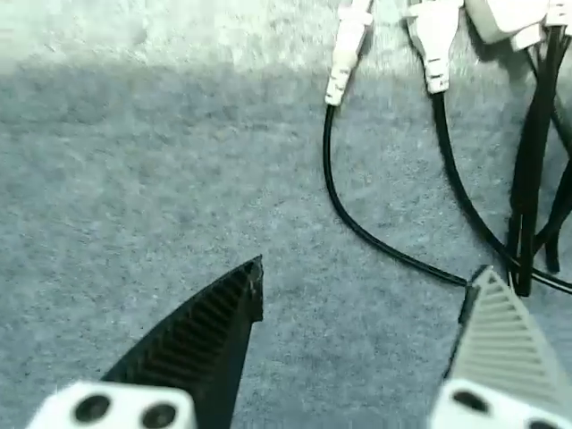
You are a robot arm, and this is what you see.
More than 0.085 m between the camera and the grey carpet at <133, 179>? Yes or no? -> Yes
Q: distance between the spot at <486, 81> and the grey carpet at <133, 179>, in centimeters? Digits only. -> 17.0
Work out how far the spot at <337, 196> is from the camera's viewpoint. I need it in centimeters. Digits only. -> 19.5
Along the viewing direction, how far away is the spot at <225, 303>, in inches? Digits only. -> 4.3
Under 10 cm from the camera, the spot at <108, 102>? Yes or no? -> No
